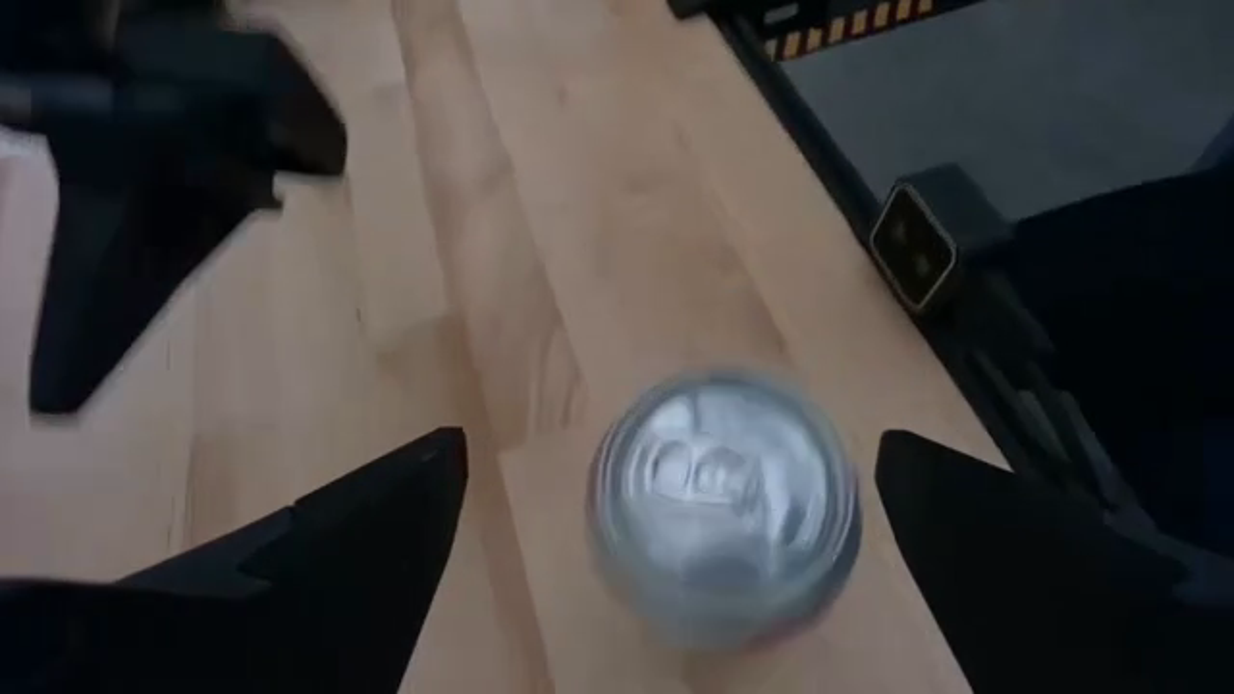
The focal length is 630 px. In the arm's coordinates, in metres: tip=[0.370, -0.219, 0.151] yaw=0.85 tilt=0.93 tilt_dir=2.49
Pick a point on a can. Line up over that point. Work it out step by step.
Can: at (722, 482)
Where the gripper would land: (682, 515)
Offset right in the picture ≈ 0.009 m
Offset up in the picture ≈ 0.007 m
Picture right, in the arm's axes = (cos(yaw), sin(yaw)) = (cos(0.85), sin(0.85)) = (0.660, 0.751)
Picture up, in the arm's axes = (-sin(yaw), cos(yaw)) = (-0.751, 0.660)
Move = offset right × picture right + offset up × picture up = 0.009 × (0.660, 0.751) + 0.007 × (-0.751, 0.660) = (0.001, 0.011) m
Goal = tip + move = (0.370, -0.219) + (0.001, 0.011) = (0.371, -0.208) m
Length of the move = √(0.001² + 0.011²) = 0.011 m
Lined up to begin with (within 0.02 m)? 0.011 < 0.02, so yes
